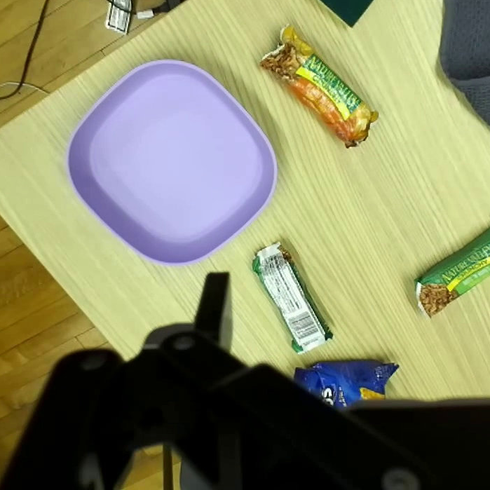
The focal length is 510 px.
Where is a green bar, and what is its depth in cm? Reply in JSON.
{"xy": [471, 269], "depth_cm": 55.4}
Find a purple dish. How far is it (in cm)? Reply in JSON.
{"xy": [181, 160], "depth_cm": 52.5}
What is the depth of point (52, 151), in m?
0.520
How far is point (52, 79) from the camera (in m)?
1.179
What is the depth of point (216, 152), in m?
0.523
